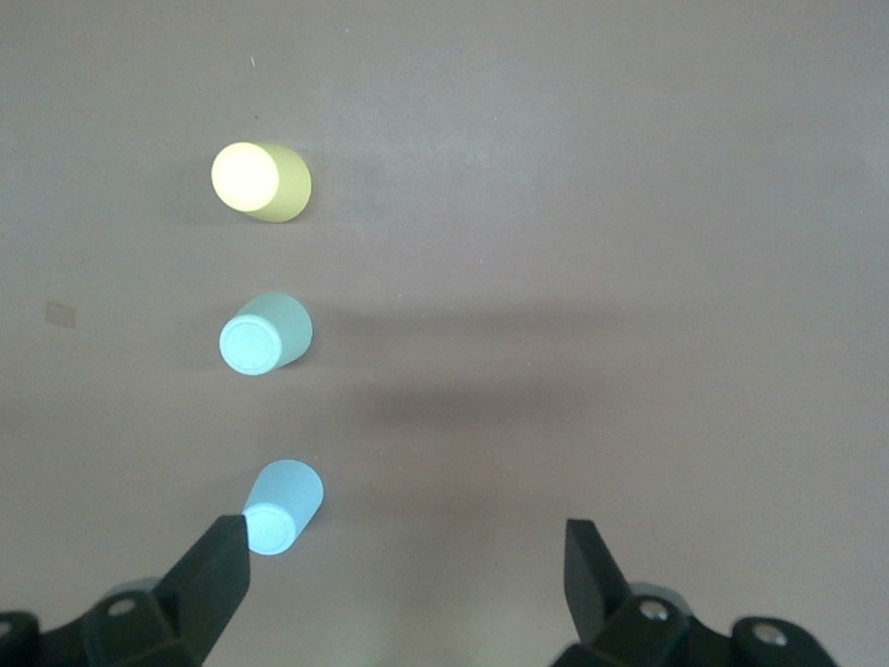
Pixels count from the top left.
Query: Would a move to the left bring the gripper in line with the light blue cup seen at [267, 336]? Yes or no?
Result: Yes.
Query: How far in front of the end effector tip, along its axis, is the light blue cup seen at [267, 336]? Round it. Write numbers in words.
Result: Thirty-two centimetres.
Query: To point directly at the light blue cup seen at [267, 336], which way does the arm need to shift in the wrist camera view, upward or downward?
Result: Up.
